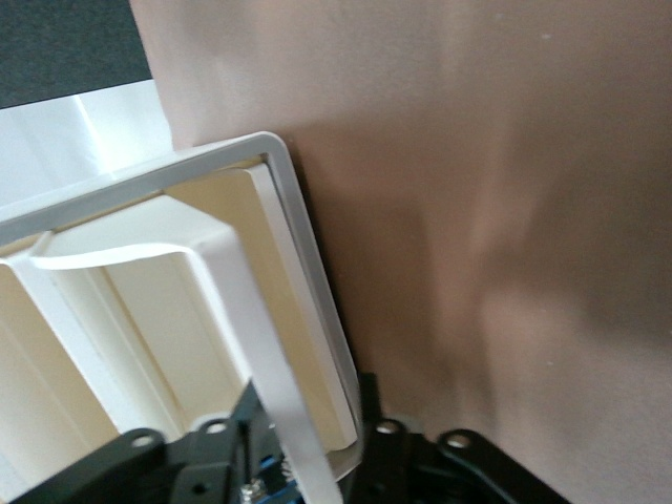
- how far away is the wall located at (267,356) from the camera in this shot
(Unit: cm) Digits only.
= 12.7
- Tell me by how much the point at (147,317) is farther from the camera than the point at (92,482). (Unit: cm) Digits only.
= 18.8
